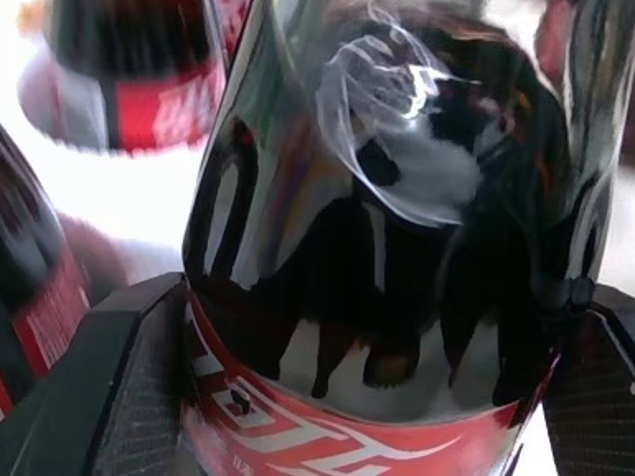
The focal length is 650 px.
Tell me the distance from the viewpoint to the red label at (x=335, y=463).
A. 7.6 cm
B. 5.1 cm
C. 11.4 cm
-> A
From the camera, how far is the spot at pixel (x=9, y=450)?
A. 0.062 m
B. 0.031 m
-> A
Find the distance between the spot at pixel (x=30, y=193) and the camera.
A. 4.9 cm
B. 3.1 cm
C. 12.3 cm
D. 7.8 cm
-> C
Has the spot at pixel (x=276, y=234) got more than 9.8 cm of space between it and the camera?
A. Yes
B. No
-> B
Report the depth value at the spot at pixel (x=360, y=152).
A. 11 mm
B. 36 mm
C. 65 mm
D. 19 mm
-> C
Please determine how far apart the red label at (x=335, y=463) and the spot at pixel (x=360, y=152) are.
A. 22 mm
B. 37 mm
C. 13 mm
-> B
